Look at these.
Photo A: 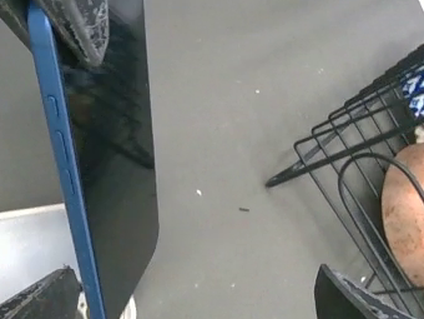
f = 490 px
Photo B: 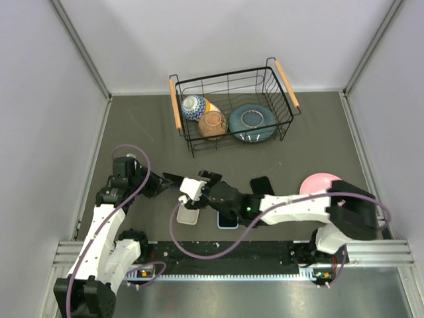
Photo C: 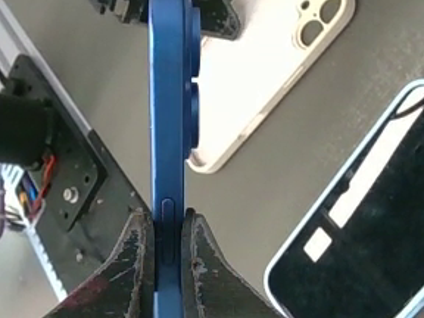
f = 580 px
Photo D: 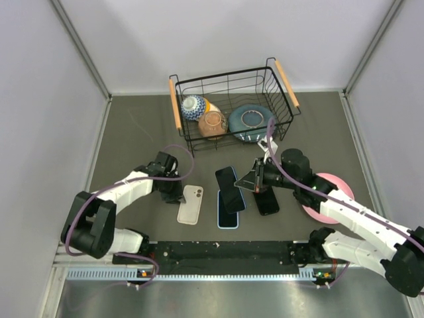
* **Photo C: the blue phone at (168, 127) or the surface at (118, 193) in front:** the blue phone at (168, 127)
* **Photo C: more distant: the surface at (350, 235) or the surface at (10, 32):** the surface at (10, 32)
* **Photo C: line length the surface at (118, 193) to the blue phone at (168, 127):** 343mm
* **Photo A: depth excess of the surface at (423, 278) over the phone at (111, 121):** 183mm
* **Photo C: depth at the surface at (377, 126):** 300mm
